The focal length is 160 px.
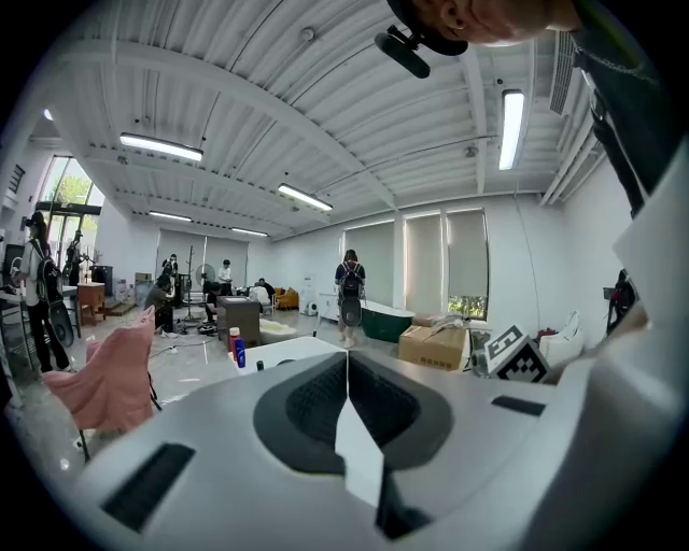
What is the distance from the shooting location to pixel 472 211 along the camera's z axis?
103.02 inches

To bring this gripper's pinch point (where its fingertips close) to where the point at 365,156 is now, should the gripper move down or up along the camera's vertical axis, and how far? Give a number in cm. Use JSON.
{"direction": "up", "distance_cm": 182.9}

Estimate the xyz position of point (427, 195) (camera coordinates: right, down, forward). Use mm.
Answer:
(1644, -1598, 2843)

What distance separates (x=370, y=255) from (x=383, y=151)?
94.38 inches

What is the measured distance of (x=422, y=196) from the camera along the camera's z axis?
2913 mm

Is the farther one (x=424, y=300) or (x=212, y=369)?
(x=424, y=300)

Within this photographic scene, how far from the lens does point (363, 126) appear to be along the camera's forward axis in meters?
1.537

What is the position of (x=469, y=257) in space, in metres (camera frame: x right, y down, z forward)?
(2.405, -0.339, 2.681)

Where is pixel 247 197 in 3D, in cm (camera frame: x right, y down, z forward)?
(-224.0, -177.7, 316.1)

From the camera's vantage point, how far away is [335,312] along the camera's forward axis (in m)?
3.885

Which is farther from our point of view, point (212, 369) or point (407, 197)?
point (407, 197)

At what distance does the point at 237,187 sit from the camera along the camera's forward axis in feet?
8.436

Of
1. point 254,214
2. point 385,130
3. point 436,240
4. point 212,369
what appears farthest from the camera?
point 254,214

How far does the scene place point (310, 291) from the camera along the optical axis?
4951 millimetres

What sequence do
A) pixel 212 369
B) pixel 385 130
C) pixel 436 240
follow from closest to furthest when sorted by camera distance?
pixel 212 369
pixel 385 130
pixel 436 240

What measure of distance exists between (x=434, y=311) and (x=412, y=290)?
2.110ft

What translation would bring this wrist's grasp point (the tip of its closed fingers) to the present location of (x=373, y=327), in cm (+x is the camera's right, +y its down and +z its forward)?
(51.4, 94.3, 285.7)

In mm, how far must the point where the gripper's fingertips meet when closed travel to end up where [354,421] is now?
704

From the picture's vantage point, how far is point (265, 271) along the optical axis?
18.999 ft

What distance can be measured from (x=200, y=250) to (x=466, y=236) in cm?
729.2

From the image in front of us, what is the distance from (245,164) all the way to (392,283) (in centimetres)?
369.3

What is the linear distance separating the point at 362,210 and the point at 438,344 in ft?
10.988

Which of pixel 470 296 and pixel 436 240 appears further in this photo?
pixel 436 240

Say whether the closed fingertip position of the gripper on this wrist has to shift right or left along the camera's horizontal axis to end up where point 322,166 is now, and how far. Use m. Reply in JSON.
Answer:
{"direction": "left", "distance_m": 0.382}

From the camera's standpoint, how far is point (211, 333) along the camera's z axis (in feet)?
7.811

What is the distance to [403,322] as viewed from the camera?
259.5 cm

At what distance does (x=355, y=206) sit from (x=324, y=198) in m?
0.807
